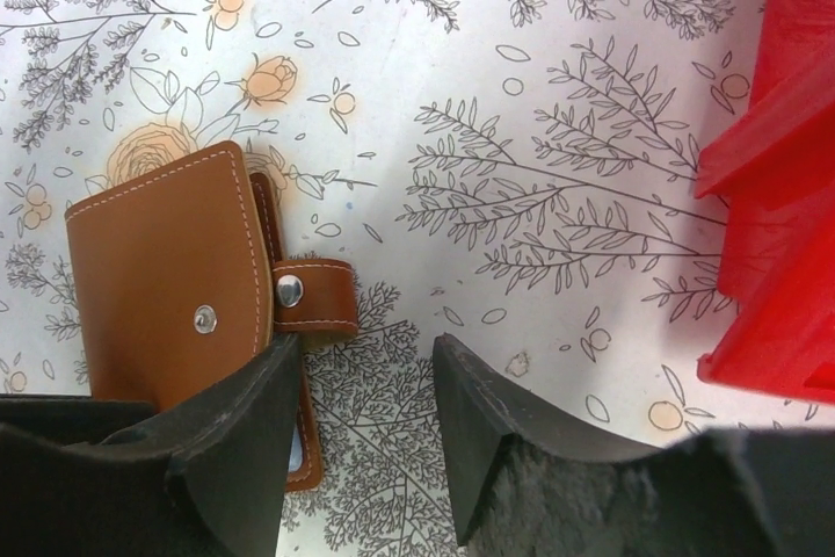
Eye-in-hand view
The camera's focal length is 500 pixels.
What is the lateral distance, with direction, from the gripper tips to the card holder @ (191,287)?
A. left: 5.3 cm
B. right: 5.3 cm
A
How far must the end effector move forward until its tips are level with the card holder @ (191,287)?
1.6 cm
